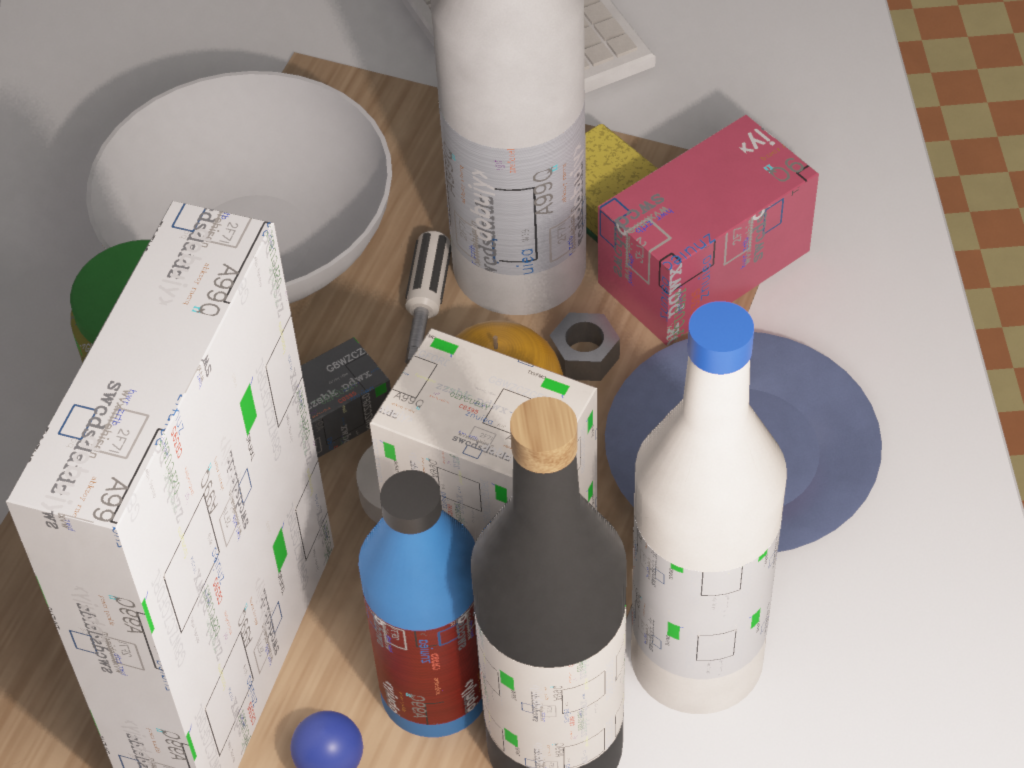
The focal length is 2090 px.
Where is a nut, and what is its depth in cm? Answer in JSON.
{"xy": [585, 332], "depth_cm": 132.9}
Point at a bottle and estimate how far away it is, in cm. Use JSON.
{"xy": [422, 609], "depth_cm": 106.0}
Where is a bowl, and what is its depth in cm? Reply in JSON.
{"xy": [250, 168], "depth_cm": 142.5}
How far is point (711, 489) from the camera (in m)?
1.01
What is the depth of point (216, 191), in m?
1.42
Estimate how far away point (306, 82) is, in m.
1.40
